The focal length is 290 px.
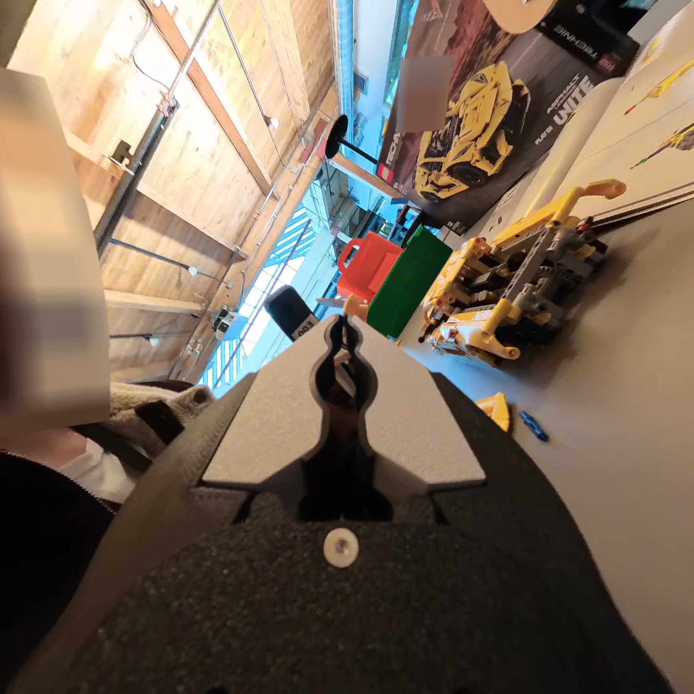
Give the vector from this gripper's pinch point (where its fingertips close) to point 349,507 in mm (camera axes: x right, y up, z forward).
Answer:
(3, -168, 126)

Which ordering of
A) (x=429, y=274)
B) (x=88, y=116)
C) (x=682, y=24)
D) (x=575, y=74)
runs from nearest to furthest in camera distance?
(x=682, y=24) < (x=575, y=74) < (x=429, y=274) < (x=88, y=116)

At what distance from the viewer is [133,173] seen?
239.0 cm

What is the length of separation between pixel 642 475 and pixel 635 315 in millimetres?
84

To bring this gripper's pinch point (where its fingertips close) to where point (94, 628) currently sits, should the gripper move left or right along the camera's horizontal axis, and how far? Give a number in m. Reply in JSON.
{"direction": "left", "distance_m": 0.037}

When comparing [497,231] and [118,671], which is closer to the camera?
[118,671]

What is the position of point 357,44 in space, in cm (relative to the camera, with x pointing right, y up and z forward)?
(16.4, 466.6, 448.8)

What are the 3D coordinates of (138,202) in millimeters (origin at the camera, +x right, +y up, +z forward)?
(-2247, 1556, 3145)

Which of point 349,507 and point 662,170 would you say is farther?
point 349,507

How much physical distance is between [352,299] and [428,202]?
2.080ft

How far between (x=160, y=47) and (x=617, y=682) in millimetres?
3941

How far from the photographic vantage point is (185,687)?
0.120 ft

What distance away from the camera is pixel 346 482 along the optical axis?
293mm

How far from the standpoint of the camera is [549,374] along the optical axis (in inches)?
7.09

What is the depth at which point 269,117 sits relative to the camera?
4286 millimetres

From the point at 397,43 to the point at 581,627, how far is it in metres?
6.413

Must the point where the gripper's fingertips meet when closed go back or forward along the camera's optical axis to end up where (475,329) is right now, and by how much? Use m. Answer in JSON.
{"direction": "forward", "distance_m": 0.048}

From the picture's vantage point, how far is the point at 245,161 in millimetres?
4326

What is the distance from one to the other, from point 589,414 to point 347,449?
21.5 centimetres

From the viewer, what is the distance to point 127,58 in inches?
91.42

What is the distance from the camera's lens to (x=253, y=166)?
4364mm

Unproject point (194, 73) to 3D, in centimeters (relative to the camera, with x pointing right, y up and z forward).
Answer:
(-145.0, 260.6, 277.2)

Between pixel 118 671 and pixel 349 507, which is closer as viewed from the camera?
pixel 118 671

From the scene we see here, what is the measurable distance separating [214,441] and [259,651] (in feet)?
0.142

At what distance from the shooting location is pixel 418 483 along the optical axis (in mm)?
64

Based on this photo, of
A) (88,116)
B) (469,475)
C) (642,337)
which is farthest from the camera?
(88,116)

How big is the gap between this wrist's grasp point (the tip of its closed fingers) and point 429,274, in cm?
64.0
